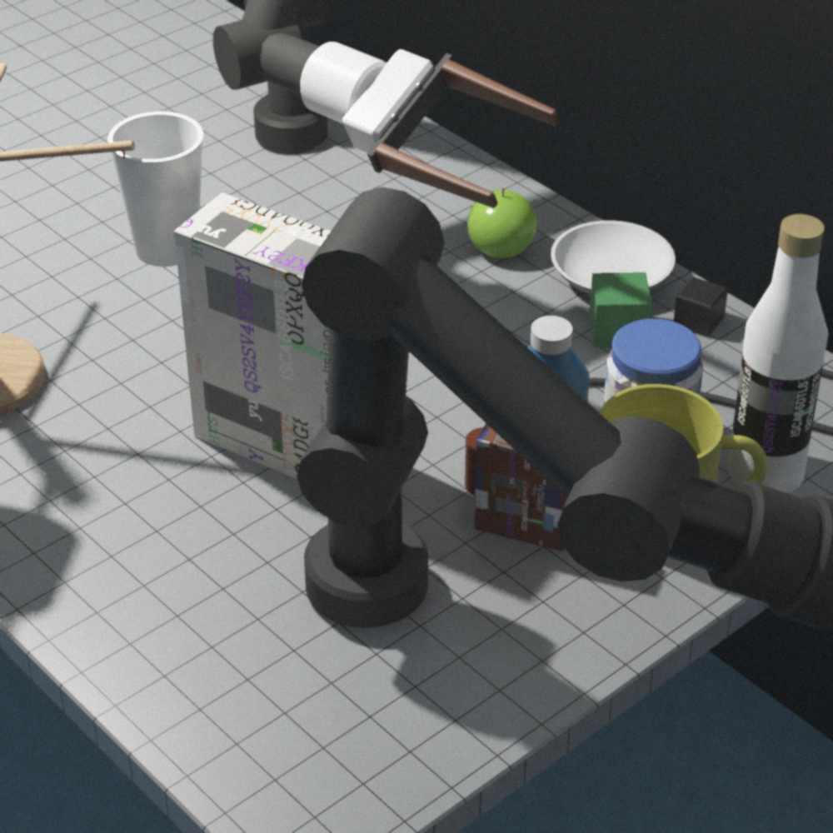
The bowl located at column 611, row 252 sits 5.7 ft from the camera.
The vector from the surface at column 406, row 652 to the bottle located at column 783, row 362 has a length of 1.1 ft.
A straight line from the cup located at column 158, row 180 to the bowl located at column 611, row 252 would be 1.5 ft long.
The z-distance from the camera to the bottle located at column 783, row 362 is 4.7 ft.
